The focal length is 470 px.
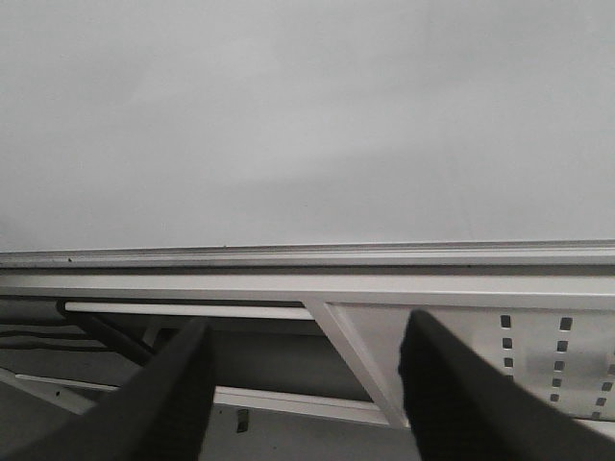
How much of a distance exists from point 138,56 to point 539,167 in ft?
0.623

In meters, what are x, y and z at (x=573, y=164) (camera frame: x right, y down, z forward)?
(0.119, -0.025, 0.216)

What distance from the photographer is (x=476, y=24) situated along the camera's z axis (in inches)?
6.79

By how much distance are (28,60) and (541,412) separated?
9.92 inches

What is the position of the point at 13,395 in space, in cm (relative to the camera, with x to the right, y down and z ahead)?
(-68.1, 40.0, 108.4)

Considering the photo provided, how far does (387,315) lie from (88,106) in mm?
269

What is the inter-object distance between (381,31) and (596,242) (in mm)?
169

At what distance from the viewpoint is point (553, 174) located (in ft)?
0.732

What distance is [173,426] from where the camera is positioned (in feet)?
0.273

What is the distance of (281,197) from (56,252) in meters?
0.232

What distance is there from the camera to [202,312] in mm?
452

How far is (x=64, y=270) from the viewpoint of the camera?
0.456 m

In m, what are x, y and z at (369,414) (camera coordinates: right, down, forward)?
(0.079, 0.264, 0.643)

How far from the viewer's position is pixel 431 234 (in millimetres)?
278

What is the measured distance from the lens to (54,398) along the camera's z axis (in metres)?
1.046

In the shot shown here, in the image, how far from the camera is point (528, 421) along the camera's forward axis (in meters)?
0.069

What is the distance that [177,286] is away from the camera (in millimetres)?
403

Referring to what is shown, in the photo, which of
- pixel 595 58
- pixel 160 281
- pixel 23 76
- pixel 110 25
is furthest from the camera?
pixel 160 281

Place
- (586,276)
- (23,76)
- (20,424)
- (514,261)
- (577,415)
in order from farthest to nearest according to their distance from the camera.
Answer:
(20,424)
(577,415)
(586,276)
(514,261)
(23,76)

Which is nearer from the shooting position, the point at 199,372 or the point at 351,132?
the point at 199,372

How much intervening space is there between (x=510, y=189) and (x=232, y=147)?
144 mm

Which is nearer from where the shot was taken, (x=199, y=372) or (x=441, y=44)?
(x=199, y=372)

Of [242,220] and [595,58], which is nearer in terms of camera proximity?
[595,58]
